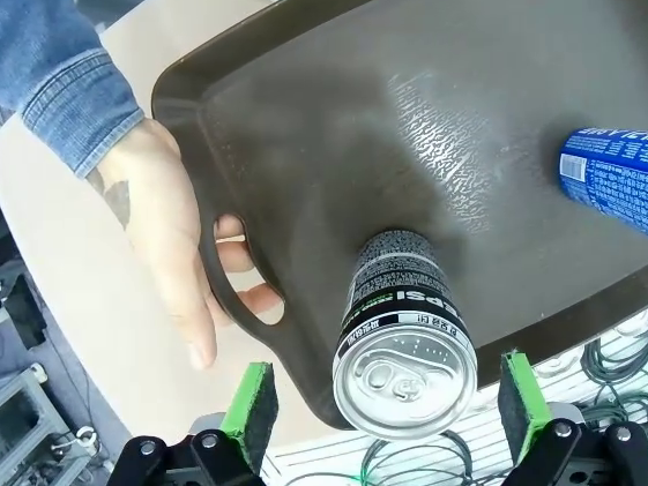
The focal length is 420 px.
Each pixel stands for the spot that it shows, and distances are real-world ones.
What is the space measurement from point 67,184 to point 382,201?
16.77 inches

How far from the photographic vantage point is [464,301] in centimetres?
28.9

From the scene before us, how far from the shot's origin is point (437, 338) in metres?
0.159

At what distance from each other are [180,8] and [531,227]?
410mm

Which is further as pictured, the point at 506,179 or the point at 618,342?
the point at 618,342

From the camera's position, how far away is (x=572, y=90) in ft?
0.756

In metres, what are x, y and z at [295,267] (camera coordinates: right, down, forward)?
(-0.021, 0.017, 0.297)

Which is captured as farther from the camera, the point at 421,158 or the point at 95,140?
the point at 421,158

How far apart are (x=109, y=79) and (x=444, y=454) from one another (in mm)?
770

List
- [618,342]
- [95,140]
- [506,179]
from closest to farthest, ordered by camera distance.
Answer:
[95,140] → [506,179] → [618,342]

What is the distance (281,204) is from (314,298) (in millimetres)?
73

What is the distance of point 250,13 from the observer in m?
0.387

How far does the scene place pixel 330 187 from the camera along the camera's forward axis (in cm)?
27.5

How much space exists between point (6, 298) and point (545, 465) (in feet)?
7.359

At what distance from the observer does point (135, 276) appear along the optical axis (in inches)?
19.53

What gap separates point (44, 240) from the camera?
0.504 meters

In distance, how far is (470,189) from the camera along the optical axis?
26.3 cm

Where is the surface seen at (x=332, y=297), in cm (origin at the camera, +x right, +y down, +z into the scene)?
(0.6, 3.9, 30.1)

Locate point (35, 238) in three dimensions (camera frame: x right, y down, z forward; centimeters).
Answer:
(-41.7, -0.7, 50.6)

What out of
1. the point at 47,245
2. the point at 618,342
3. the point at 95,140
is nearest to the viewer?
the point at 95,140

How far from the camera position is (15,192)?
19.31 inches

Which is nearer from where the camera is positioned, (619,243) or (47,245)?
(619,243)

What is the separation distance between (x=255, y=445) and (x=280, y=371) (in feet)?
1.339
